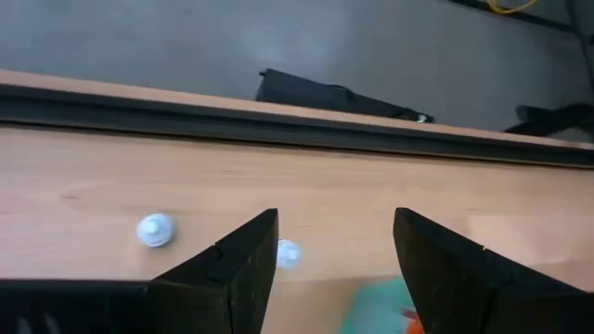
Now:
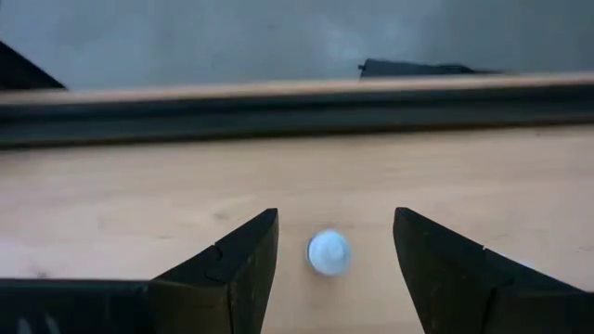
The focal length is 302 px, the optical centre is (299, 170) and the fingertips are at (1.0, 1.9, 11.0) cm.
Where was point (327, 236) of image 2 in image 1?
[157, 219]
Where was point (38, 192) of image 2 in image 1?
out of view
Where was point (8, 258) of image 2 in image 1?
out of view
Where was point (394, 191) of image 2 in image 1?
[230, 189]
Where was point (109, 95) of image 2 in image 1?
out of view
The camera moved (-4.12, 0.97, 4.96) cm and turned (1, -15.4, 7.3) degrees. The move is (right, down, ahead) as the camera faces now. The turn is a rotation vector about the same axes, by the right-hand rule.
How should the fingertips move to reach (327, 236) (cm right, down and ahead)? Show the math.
Match in image 1: (157, 219)
Lens distortion: small
With the camera's turn undone = (157, 219) rotated by (-1, 15.4, -7.3) degrees = (253, 232)
Shift in x = 253 − 327 = -74 px
Pixels from centre = 253 − 299 = -46 px
Depth = (focal length × move right − pixels from centre × move ahead) / shift = (302 × (-4.12) − (-46) × 4.96) / (-74) = (-1244.24 − (-228.16)) / (-74) = -1016.08 / (-74) = 13.7 cm
Right of the camera = (x − centre x) × depth / focal length = (327 − 299) × 13.7 / 302 = 1.3 cm
Down from the camera = (y − centre y) × depth / focal length = (236 − 170) × 13.7 / 302 = 3.0 cm
Offset = (right, down, depth) − fingertips = (1.3, 3.0, 13.7) − (1.0, 1.9, 11.0) = (0.3, 1.1, 2.7) cm
Is that point where the fingertips would close? no
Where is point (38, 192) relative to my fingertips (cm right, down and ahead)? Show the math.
Match in image 1: out of view, so can't triangulate
Depth by eye ≈ 15.9 cm
Right of the camera ≈ -14.0 cm
Down from the camera ≈ 1.2 cm
Offset = (right, down, depth) − fingertips = (-14.0, 1.2, 15.9) − (1.0, 1.9, 11.0) = (-15.0, -0.7, 4.9) cm
Is that point where the fingertips would close? no
